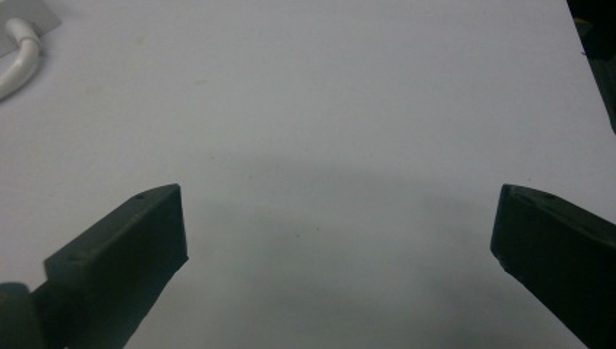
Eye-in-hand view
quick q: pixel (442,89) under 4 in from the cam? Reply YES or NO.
NO.
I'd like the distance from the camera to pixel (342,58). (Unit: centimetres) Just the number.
17.3
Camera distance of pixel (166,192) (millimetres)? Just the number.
80
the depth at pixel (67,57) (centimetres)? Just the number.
18.4
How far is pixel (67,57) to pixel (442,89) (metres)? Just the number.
0.212
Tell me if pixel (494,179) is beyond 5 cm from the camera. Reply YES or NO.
YES.
